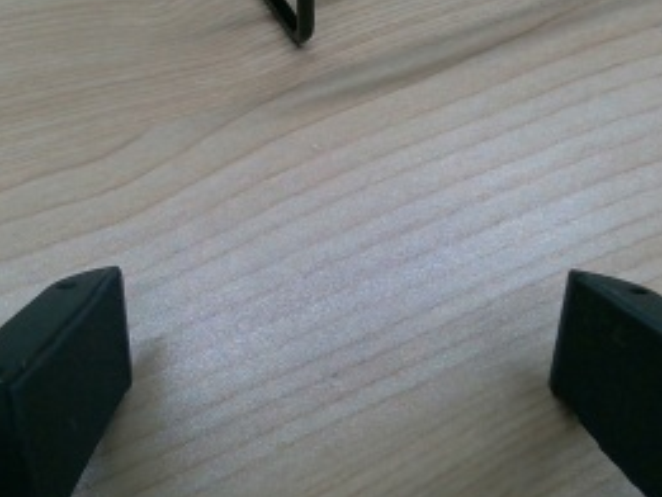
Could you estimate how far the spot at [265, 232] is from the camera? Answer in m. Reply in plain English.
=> The distance between the lens and the spot at [265, 232] is 0.118 metres.
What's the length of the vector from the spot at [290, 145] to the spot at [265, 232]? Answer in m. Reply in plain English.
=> The actual distance between the spot at [290, 145] and the spot at [265, 232] is close to 0.024 metres.
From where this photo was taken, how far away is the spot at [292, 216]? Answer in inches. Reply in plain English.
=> The depth of the spot at [292, 216] is 4.8 inches.
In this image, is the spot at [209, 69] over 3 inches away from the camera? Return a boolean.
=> true
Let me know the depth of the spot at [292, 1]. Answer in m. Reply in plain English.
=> The distance from the camera to the spot at [292, 1] is 0.156 metres.
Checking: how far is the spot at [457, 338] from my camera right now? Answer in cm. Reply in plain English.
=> The spot at [457, 338] has a depth from the camera of 10.9 centimetres.
